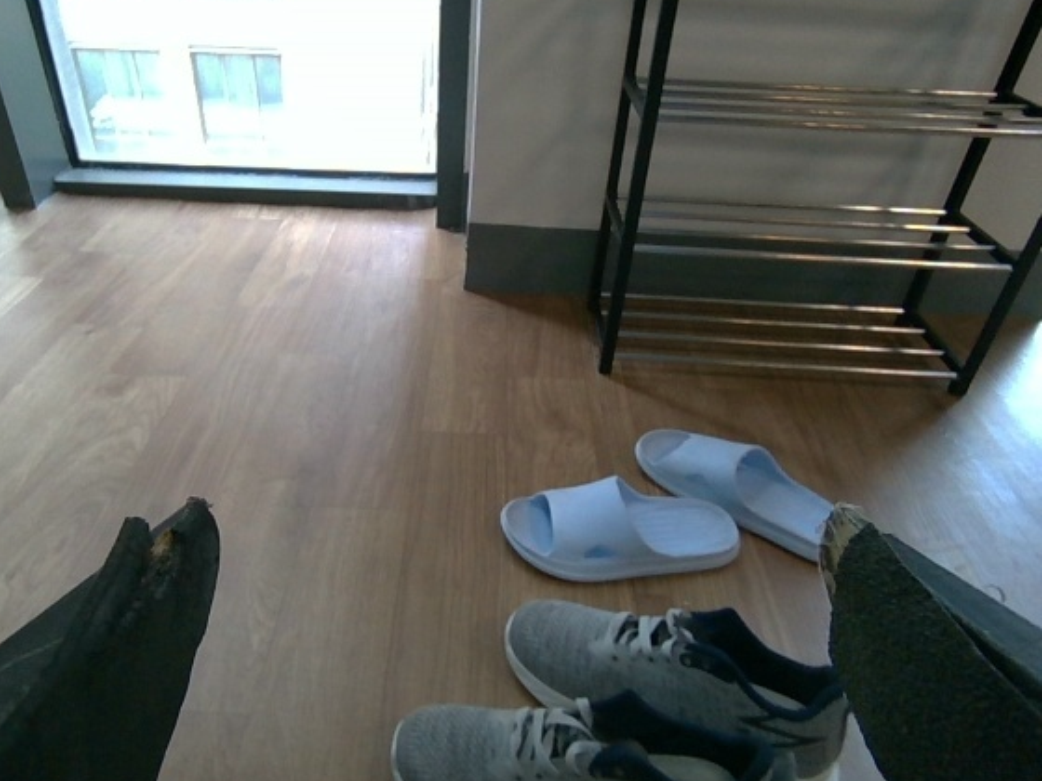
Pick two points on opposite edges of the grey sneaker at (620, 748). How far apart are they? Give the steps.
Actual size ≈ 25.5 cm
Endpoints: (391, 748), (769, 748)
Size in pixels = 769 - 391 = 378 px
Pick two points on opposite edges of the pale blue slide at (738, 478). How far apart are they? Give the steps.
Actual size ≈ 7.6 cm
Endpoints: (724, 508), (755, 444)
Size in pixels = sqrt((755 - 724)^2 + (508 - 444)^2) = 71 px
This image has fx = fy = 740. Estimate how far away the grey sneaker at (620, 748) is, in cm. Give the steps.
Depth = focal length * actual size / size in pixels = 740 * 25.5 / 378 = 49.9 cm
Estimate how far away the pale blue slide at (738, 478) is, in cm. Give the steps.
Depth = focal length * actual size / size in pixels = 740 * 7.6 / 71 = 79.2 cm
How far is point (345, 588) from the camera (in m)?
0.708
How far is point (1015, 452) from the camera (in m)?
0.864
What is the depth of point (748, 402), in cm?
94.6
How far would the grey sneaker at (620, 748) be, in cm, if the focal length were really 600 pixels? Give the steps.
Depth = focal length * actual size / size in pixels = 600 * 25.5 / 378 = 40.5 cm
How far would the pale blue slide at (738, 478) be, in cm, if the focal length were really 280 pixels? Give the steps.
Depth = focal length * actual size / size in pixels = 280 * 7.6 / 71 = 30.0 cm
